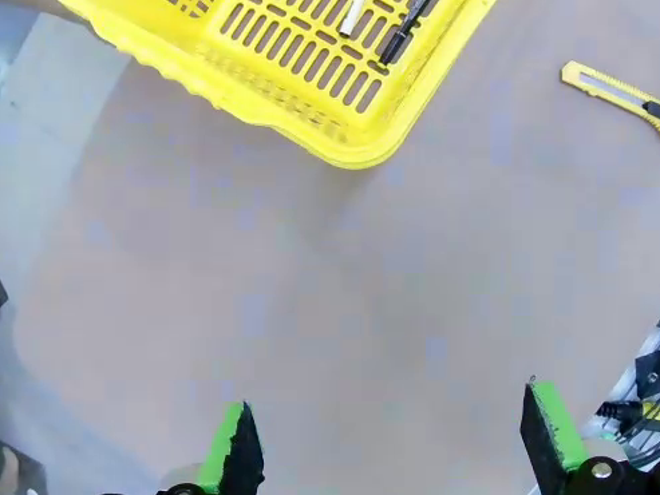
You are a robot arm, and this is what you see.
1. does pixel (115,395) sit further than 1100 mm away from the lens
No
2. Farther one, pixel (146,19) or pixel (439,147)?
pixel (439,147)
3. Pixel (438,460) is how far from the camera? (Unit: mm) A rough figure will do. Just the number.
452
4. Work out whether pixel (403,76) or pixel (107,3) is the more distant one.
pixel (403,76)
